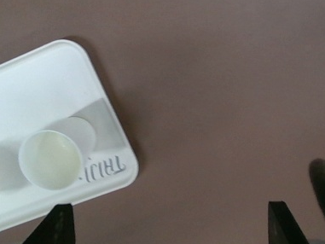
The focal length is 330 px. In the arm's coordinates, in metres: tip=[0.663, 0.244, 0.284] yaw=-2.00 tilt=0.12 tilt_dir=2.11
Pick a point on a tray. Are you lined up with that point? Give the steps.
Tray: pixel (29, 85)
Spot straight below the gripper: (196, 85)
Offset right in the image ≈ -0.226 m
Offset up in the image ≈ 0.001 m
Image right, in the arm's axes = (cos(yaw), sin(yaw)) = (cos(-2.00), sin(-2.00)) = (-0.416, -0.909)
Image up, in the arm's axes = (-sin(yaw), cos(yaw)) = (0.909, -0.416)
Move = offset right × image right + offset up × image up = -0.226 × (-0.416, -0.909) + 0.001 × (0.909, -0.416) = (0.095, 0.205) m
New position = tip + move = (0.663, 0.244) + (0.095, 0.205) = (0.758, 0.449) m
Length of the move = √(0.095² + 0.205²) = 0.226 m
Lined up (within 0.02 m)? 0.226 ≥ 0.02, so no
